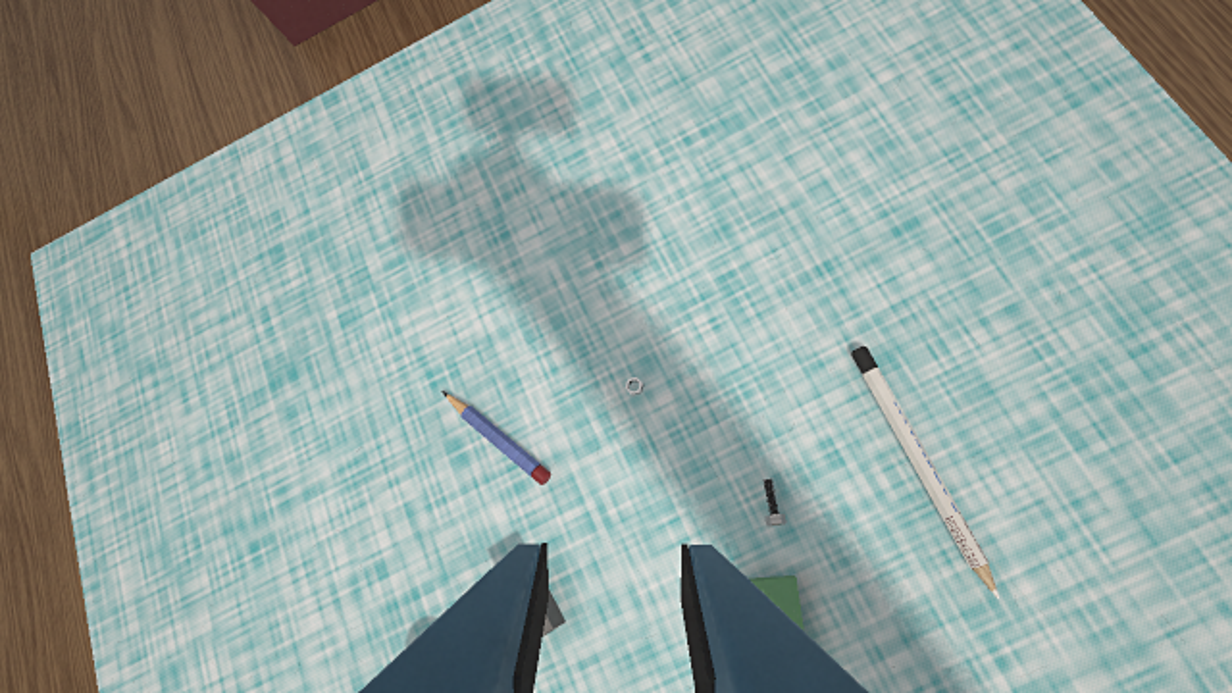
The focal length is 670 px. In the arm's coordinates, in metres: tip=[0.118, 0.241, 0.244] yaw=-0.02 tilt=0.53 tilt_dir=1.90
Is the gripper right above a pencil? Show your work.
Pencil: pixel (924, 466)
Spot straight below the gripper: (715, 543)
Gap right in the picture ≈ 0.111 m
Gap up in the picture ≈ 0.039 m
Picture right, in the arm's axes = (cos(yaw), sin(yaw)) = (cos(-0.02), sin(-0.02)) = (1.000, -0.020)
Picture up, in the arm's axes = (-sin(yaw), cos(yaw)) = (0.020, 1.000)
Move = gap right · picture right + gap up · picture up = 0.111 · (1.000, -0.020) + 0.039 · (0.020, 1.000) = (0.112, 0.037) m
Goal = tip + move = (0.118, 0.241) + (0.112, 0.037) = (0.230, 0.278) m
Distance to move = √(0.112² + 0.037²) = 0.118 m
Lined up (within 0.02 m)? 0.118 ≥ 0.02, so no
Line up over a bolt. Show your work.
Bolt: pixel (772, 505)
Spot straight below the gripper: (715, 543)
Gap right in the picture ≈ 0.033 m
Gap up in the picture ≈ 0.020 m
Picture right, in the arm's axes = (cos(yaw), sin(yaw)) = (cos(-0.02), sin(-0.02)) = (1.000, -0.020)
Picture up, in the arm's axes = (-sin(yaw), cos(yaw)) = (0.020, 1.000)
Move = gap right · picture right + gap up · picture up = 0.033 · (1.000, -0.020) + 0.020 · (0.020, 1.000) = (0.033, 0.019) m
Goal = tip + move = (0.118, 0.241) + (0.033, 0.019) = (0.151, 0.260) m
Distance to move = √(0.033² + 0.019²) = 0.038 m
Lined up before the move (within 0.02 m)? 0.038 ≥ 0.02, so no
